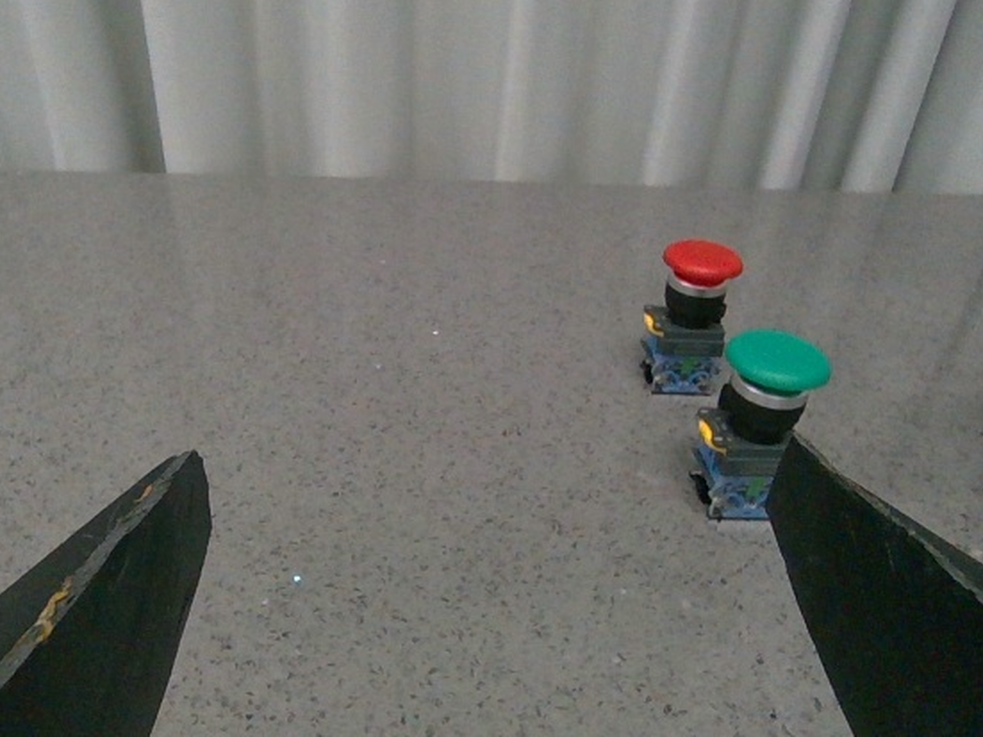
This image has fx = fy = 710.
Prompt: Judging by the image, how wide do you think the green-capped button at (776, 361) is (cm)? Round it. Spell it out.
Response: Four centimetres

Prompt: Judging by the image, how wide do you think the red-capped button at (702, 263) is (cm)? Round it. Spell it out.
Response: Four centimetres

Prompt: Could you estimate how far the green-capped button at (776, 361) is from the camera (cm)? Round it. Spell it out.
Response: Twenty-seven centimetres

